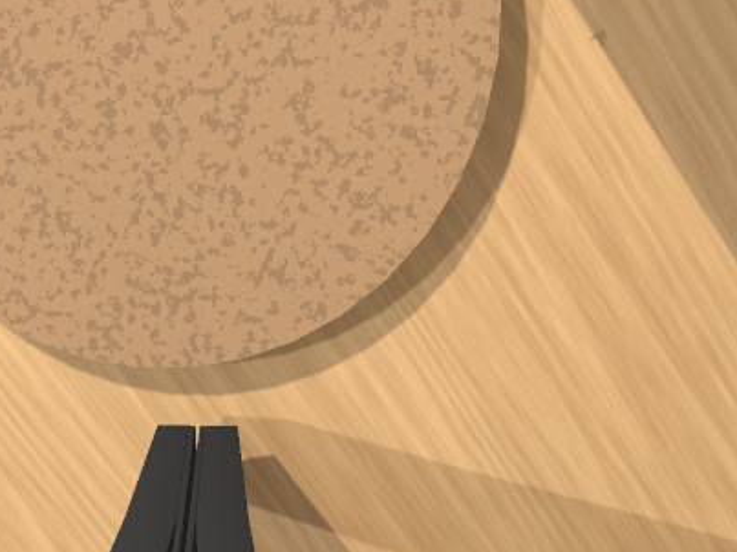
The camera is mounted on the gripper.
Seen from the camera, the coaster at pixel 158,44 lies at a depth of 8.9 cm.
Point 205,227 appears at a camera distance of 9.5 cm.
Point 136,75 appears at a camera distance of 8.9 cm.
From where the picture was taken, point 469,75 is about 9.2 cm away.
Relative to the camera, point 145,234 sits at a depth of 9.5 cm.
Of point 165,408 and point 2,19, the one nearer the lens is point 2,19.
